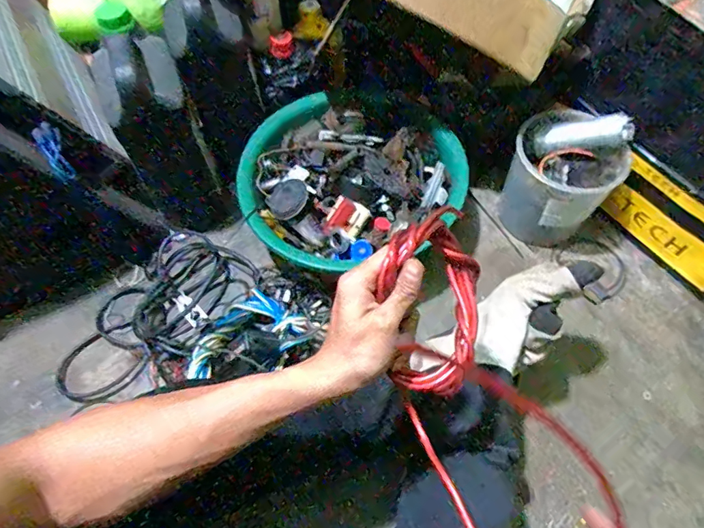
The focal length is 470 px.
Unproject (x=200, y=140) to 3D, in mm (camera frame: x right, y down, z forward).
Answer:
(-254, -208, 794)

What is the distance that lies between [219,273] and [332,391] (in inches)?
19.34

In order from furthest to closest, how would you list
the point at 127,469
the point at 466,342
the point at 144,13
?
the point at 144,13 > the point at 466,342 > the point at 127,469

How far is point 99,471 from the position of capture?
336 mm

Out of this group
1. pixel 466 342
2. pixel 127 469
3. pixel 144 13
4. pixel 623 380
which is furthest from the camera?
pixel 144 13

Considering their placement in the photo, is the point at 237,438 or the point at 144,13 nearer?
the point at 237,438

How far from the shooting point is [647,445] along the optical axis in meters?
0.636

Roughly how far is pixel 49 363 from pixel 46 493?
500mm

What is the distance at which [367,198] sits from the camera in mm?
739

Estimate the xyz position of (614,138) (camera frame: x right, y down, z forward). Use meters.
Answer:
(0.395, -0.190, 0.711)

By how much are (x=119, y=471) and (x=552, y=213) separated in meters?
0.666

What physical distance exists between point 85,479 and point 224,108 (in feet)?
2.029

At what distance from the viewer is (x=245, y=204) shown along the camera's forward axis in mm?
773

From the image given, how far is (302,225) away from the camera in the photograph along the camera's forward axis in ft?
2.390

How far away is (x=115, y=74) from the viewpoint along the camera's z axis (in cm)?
62.9

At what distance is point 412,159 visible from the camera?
0.743 metres

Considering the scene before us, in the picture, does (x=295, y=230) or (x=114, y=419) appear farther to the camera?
(x=295, y=230)

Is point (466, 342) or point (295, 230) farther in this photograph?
point (295, 230)

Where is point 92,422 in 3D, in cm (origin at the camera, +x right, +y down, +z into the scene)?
(-19.1, 11.7, 34.8)

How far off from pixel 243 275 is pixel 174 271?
11.6cm

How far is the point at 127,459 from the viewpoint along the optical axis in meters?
0.342

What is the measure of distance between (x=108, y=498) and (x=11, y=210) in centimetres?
56.4

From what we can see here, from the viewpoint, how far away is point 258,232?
28.59 inches
